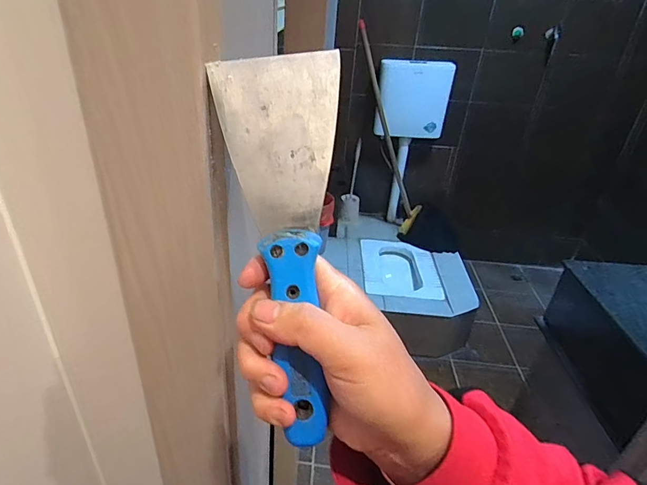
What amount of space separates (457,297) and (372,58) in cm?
123.3

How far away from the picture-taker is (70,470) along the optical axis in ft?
1.237

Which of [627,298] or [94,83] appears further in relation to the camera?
[627,298]

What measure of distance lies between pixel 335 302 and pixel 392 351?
0.129ft

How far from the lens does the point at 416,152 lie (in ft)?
8.107

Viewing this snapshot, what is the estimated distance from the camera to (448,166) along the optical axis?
8.369 ft

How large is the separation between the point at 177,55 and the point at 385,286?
6.650 feet

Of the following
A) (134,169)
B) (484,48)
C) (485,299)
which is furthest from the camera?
(485,299)

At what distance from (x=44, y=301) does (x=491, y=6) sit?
238.3 cm

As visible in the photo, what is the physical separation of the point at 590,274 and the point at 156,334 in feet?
4.125

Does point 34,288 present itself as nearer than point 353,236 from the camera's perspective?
Yes

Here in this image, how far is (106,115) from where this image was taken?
0.225m

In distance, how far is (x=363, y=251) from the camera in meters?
2.360

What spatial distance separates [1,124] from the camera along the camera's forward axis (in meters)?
0.245

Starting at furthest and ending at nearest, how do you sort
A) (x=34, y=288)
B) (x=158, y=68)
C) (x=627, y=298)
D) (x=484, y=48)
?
(x=484, y=48)
(x=627, y=298)
(x=34, y=288)
(x=158, y=68)

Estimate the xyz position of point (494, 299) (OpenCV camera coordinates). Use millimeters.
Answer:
(966, 324, 2475)

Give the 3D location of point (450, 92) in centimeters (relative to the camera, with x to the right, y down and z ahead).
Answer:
(66.6, -79.2, 228.4)

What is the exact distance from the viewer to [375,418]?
0.207 m

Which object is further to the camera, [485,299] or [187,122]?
[485,299]

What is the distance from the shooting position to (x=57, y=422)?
0.352m

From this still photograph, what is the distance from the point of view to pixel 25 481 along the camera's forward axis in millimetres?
319

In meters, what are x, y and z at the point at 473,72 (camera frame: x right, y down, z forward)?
(0.779, -0.887, 2.267)

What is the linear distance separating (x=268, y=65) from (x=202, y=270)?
0.137 metres
